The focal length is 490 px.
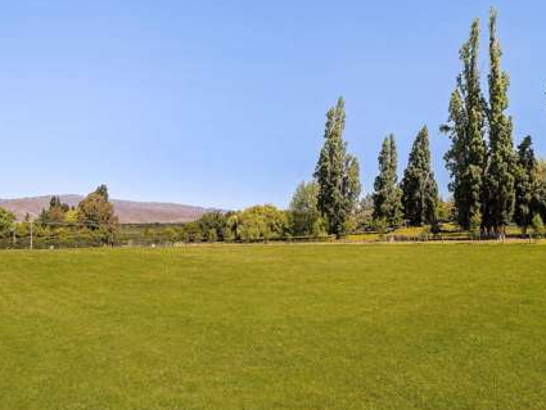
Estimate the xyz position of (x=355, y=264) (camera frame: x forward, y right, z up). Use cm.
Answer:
(2716, 463, -334)

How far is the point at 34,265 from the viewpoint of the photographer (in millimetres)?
35741

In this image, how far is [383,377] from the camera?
774 cm

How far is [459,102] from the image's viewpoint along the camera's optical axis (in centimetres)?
5955

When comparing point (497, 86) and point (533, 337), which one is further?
point (497, 86)

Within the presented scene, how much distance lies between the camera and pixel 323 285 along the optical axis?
18.6 meters

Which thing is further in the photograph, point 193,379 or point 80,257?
point 80,257

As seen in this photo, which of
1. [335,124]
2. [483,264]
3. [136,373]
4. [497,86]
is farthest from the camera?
[335,124]

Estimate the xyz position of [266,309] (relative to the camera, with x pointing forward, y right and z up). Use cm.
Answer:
(1410, -18, -304)

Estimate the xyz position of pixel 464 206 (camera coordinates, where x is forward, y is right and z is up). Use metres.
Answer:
(55.94, 22.15, -0.18)

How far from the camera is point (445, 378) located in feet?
24.6

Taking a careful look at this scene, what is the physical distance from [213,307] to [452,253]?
2160 cm

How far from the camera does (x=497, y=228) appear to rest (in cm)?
5486

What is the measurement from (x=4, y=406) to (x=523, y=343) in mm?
9048

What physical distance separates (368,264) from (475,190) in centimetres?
3276

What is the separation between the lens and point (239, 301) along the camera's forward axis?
15.8 metres

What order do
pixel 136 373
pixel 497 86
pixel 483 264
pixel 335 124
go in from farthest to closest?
pixel 335 124
pixel 497 86
pixel 483 264
pixel 136 373

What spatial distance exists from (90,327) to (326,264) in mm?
16972

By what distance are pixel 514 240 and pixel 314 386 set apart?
48152 millimetres

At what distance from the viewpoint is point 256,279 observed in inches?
841

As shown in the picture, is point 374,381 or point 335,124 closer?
point 374,381

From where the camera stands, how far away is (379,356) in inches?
349

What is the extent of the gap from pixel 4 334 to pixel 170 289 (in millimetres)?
7506
